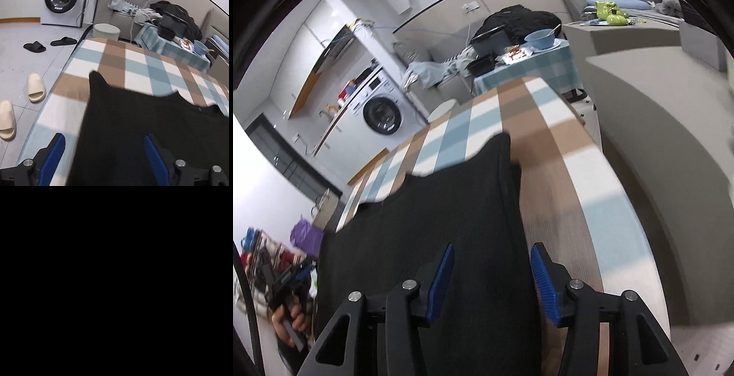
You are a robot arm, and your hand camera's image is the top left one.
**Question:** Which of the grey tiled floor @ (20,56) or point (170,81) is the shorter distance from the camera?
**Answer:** Point (170,81) is nearer.

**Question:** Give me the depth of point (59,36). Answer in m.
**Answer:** The camera is 1.562 metres from point (59,36).

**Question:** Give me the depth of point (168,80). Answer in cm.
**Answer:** Roughly 39.7 centimetres.

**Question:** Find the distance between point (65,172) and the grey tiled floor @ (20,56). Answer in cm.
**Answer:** roughly 140.7 centimetres

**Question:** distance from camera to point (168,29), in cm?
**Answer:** It's roughly 120.0 centimetres from the lens.

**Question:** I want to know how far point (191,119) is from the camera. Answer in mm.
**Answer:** Roughly 293 millimetres.

